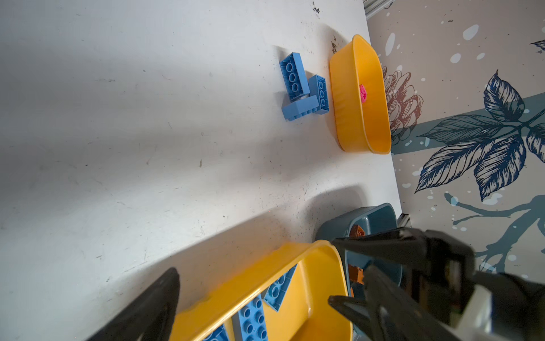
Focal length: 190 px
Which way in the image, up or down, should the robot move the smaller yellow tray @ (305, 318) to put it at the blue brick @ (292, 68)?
up

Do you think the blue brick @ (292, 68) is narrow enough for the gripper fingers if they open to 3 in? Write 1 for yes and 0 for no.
1

